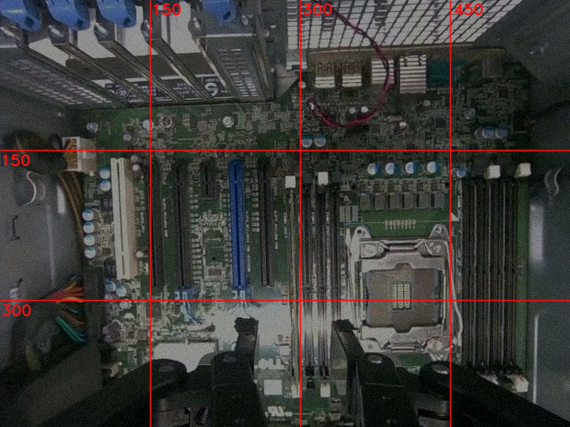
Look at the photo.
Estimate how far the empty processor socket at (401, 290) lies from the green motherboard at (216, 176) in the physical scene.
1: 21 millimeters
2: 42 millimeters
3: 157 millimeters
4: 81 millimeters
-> 3: 157 millimeters
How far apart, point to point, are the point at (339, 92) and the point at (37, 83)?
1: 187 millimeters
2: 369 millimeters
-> 1: 187 millimeters
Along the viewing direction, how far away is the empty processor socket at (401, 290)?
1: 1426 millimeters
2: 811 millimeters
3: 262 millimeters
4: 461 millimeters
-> 3: 262 millimeters
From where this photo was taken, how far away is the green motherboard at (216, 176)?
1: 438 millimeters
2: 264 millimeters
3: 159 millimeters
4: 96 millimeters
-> 2: 264 millimeters
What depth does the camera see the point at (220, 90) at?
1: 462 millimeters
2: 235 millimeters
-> 2: 235 millimeters
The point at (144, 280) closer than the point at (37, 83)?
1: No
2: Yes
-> 1: No
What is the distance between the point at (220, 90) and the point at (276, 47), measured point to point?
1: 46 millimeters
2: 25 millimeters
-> 1: 46 millimeters
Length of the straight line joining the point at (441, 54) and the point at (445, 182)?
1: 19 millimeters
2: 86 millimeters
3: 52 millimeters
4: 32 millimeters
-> 2: 86 millimeters
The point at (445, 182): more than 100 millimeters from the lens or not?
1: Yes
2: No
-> 1: Yes
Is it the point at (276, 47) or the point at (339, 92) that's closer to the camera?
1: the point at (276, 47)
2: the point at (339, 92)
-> 1: the point at (276, 47)
